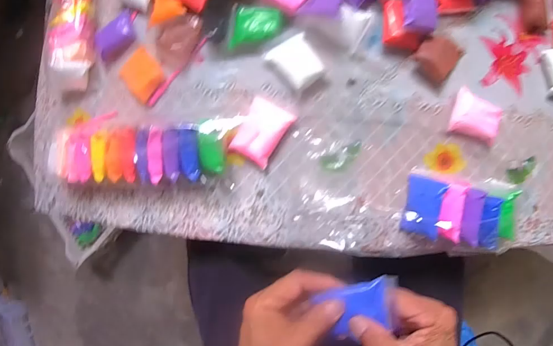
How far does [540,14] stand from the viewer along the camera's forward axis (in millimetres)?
317

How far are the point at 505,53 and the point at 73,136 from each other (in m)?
0.55

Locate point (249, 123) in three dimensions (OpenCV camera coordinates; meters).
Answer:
(-0.031, -0.054, 0.380)

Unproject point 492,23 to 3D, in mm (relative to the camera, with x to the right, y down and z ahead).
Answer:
(263, -187, 340)

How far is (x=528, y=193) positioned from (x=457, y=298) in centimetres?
19.9

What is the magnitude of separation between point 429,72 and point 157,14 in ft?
1.07

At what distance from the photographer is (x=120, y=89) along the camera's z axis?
41.1 cm

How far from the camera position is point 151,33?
15.89 inches

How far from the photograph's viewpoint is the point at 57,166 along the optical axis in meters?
0.39

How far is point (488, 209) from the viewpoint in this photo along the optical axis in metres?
0.33

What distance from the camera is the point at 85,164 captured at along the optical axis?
0.38 meters

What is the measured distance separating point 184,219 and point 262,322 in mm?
187

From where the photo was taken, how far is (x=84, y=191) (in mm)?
434

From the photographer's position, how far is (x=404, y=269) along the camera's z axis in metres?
0.47

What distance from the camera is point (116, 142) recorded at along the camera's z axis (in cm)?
37.5

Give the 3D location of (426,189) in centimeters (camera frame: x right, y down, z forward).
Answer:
(15.9, 1.9, 34.5)
